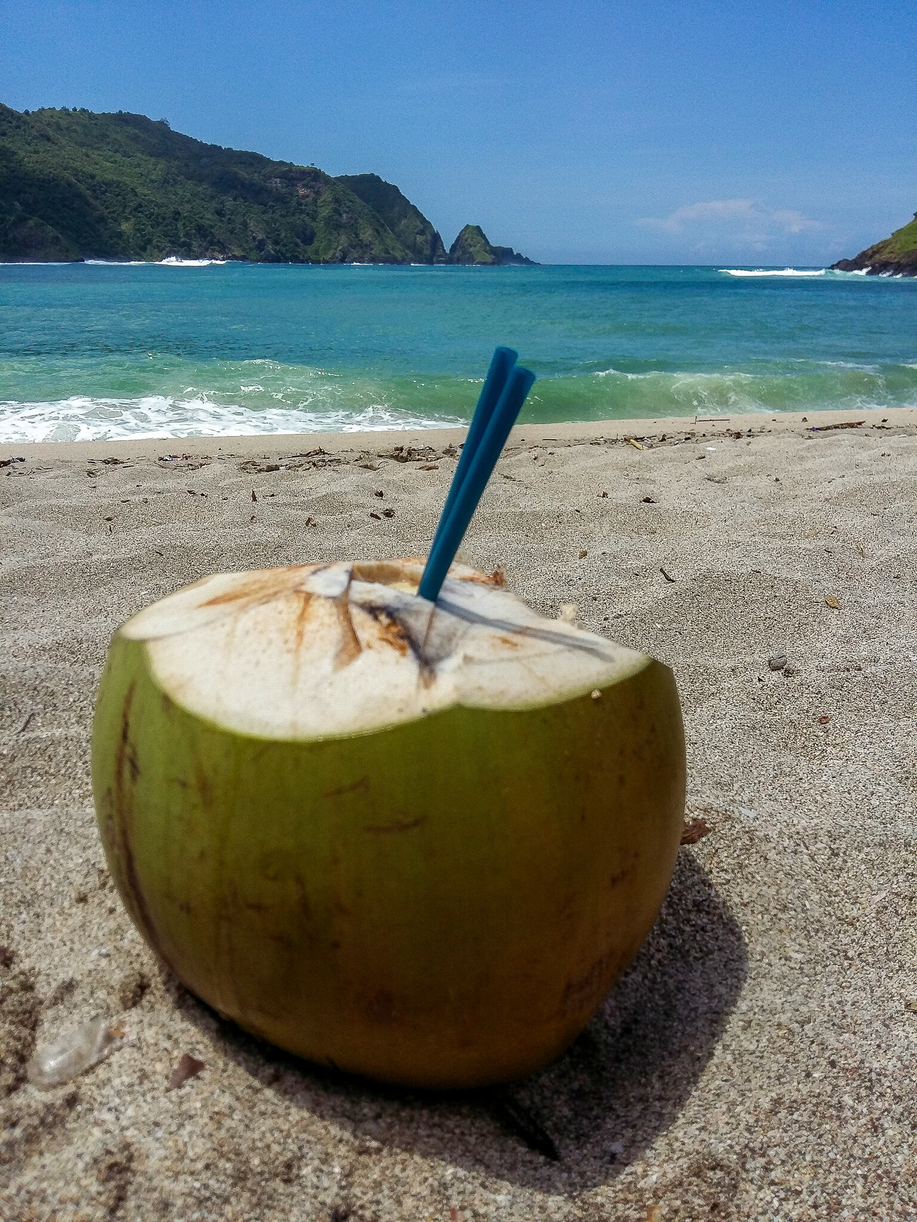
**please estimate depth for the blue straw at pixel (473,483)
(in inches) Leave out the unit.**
13.5

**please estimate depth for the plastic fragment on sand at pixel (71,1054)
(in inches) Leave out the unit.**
15.2

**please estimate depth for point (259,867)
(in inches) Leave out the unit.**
12.5

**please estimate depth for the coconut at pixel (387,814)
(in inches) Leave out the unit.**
12.2

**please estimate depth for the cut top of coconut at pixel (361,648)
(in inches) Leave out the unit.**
13.4

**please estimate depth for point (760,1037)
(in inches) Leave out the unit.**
16.0

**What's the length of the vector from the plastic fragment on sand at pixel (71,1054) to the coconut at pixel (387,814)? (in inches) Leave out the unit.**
6.2

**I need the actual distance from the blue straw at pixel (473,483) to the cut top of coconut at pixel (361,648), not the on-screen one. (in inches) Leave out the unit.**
2.2

